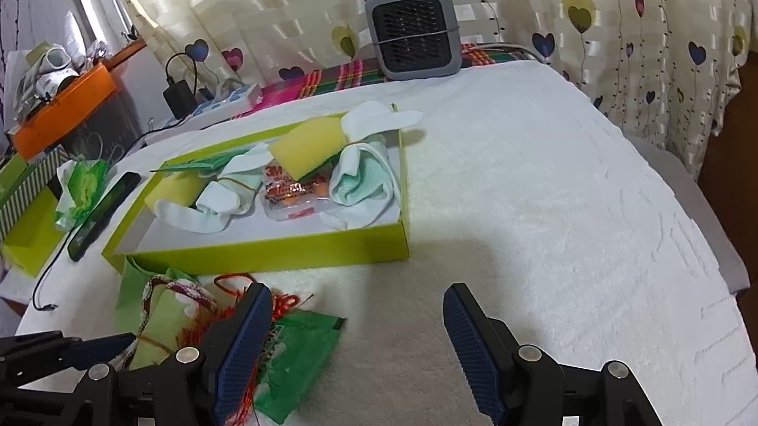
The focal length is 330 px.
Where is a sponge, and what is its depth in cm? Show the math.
Position in the image: (314, 141)
Edge pixels: (280, 165), (340, 123)
Size in pixels = √((340 − 280)² + (165 − 123)²) = 73 px
Actual size ≈ 5.3 cm
Depth = focal length × actual size ÷ size in pixels = 330 × 5.3 ÷ 73 = 24.0 cm
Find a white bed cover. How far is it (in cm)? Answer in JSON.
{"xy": [532, 203], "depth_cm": 20.3}
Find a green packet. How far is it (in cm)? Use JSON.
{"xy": [302, 339], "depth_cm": 16.7}
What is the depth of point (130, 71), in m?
0.57
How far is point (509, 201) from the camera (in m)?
0.21
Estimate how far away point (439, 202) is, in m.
0.23
